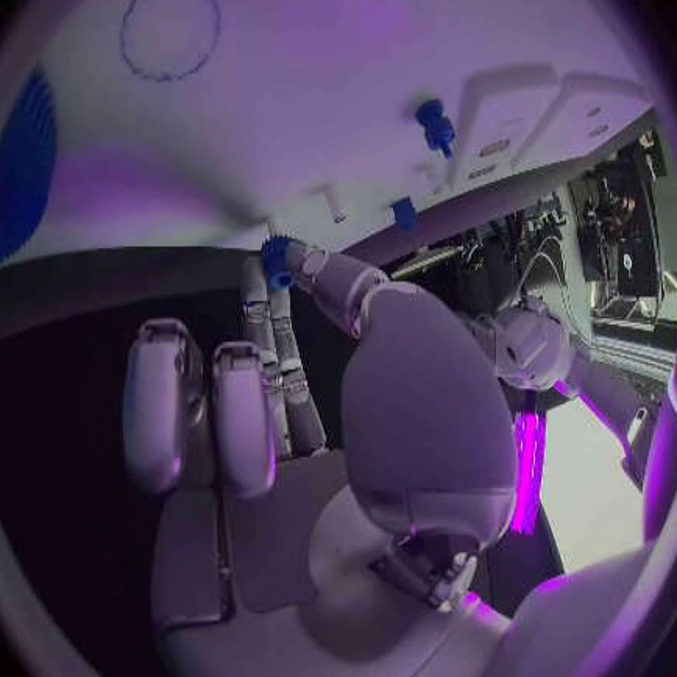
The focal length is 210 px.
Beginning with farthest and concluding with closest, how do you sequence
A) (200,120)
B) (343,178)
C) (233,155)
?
(343,178) → (233,155) → (200,120)

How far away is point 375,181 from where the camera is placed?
13.5 cm

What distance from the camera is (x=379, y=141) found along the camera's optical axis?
0.304 feet

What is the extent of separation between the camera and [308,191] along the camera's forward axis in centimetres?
11.8

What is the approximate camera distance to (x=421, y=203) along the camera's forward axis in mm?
209

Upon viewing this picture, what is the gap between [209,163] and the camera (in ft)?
0.206

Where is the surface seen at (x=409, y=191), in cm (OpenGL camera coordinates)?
(6.6, 10.7, -16.9)

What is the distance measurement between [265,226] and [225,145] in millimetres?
80

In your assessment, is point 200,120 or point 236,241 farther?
point 236,241

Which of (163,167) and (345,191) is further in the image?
(345,191)

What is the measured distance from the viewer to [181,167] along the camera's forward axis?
57 millimetres

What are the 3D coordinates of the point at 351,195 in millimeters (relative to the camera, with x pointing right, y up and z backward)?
(11, 86, -145)

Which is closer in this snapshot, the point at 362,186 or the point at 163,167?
the point at 163,167

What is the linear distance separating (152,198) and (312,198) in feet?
0.317

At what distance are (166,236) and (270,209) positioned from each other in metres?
0.065

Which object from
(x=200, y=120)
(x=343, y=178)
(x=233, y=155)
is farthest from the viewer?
(x=343, y=178)

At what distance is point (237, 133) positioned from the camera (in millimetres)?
57

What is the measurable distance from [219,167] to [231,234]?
61 mm

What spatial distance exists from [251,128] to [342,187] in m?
0.082

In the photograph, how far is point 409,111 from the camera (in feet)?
0.245

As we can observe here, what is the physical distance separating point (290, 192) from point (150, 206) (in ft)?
0.252

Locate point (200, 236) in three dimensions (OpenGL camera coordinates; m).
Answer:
(-0.084, 0.050, -0.107)

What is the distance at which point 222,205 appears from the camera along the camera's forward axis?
92 mm
